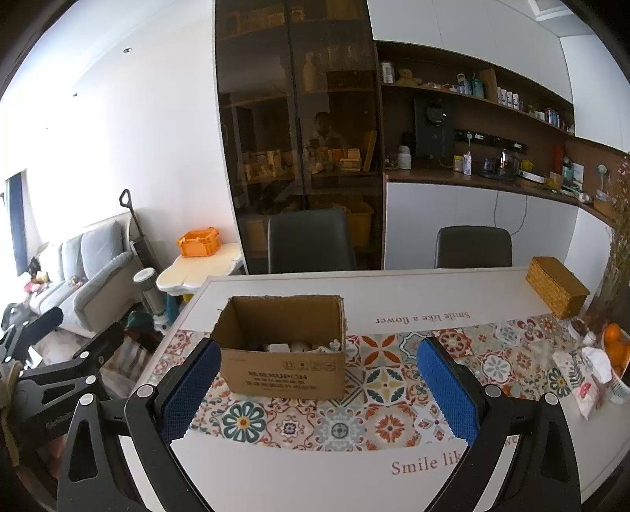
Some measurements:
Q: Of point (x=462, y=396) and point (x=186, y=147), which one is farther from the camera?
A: When point (x=186, y=147) and point (x=462, y=396) are compared by camera distance, the farther is point (x=186, y=147).
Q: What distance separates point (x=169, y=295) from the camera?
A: The distance from the camera to point (x=169, y=295) is 1422 mm.
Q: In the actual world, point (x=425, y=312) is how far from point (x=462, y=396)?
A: Point (x=425, y=312) and point (x=462, y=396) are 607 mm apart.
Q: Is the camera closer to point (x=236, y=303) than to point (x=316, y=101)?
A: yep
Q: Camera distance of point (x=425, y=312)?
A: Point (x=425, y=312) is at a depth of 621 mm.
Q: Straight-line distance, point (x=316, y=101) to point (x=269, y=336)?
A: As the crow flies, point (x=316, y=101) to point (x=269, y=336) is 1146 mm.
